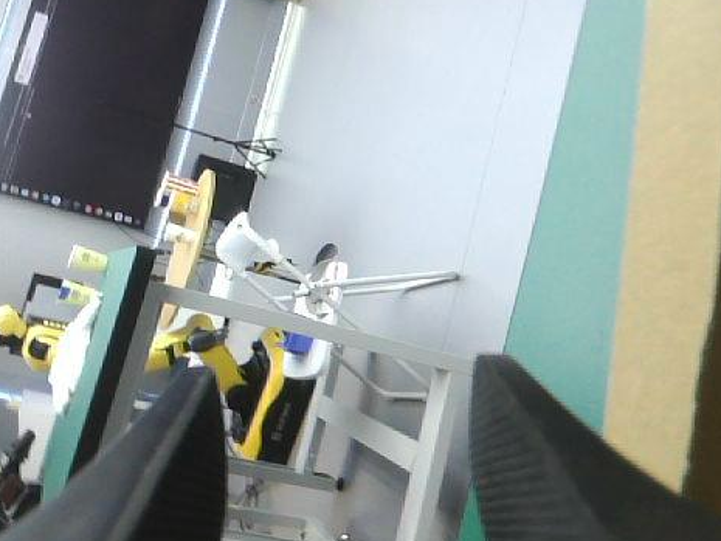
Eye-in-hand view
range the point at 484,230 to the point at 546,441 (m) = 2.4
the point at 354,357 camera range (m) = 3.3
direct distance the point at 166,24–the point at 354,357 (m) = 3.3
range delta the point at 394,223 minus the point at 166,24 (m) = -2.3
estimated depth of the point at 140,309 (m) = 2.1
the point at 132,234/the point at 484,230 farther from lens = point at 132,234
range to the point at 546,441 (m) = 0.1
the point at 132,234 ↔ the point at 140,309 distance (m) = 3.4
